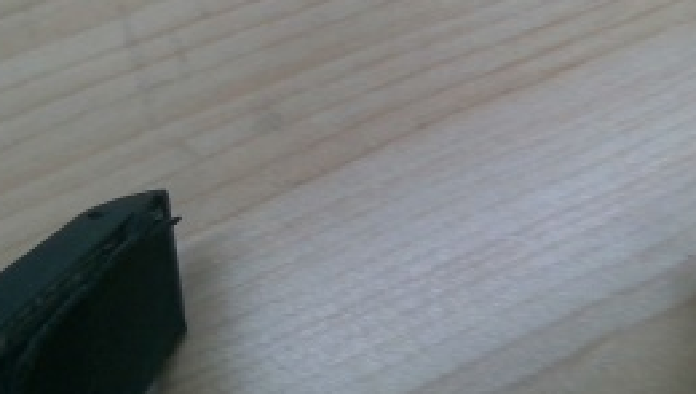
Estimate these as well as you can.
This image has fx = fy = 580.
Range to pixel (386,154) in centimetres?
Around 11.1 centimeters.
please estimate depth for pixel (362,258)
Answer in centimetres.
Roughly 10.3 centimeters.
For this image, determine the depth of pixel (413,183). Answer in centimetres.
Roughly 10.8 centimeters.
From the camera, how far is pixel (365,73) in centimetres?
I'd say 11.9 centimeters.
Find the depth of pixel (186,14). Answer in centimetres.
12.8 centimeters.
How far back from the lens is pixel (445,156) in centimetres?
Roughly 11.0 centimeters from the viewpoint.
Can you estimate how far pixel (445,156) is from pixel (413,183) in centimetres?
0.8 centimeters or so.
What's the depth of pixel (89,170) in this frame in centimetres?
That's 11.5 centimeters.
